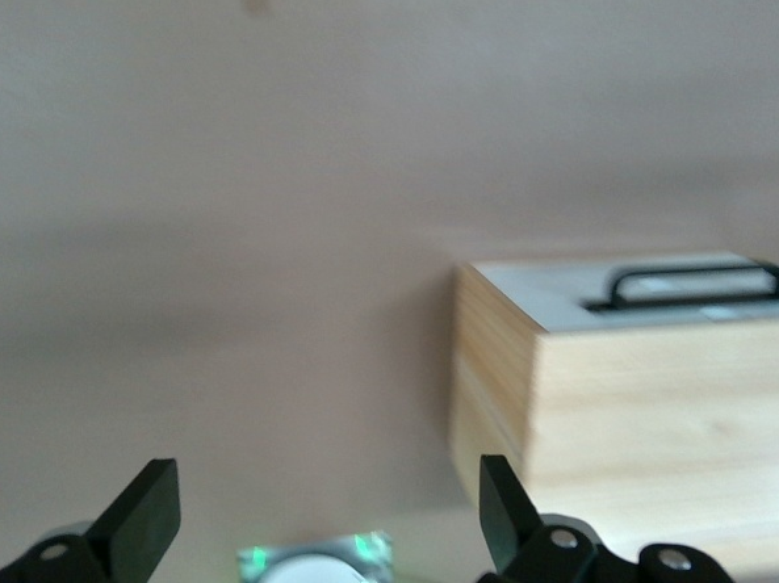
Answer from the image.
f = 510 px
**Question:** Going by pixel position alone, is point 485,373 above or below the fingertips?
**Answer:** above

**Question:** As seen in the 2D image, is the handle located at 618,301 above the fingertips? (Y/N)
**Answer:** Y

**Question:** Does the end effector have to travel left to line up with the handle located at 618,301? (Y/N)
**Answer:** N

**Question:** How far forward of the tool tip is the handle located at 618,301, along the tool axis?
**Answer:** approx. 0.268 meters

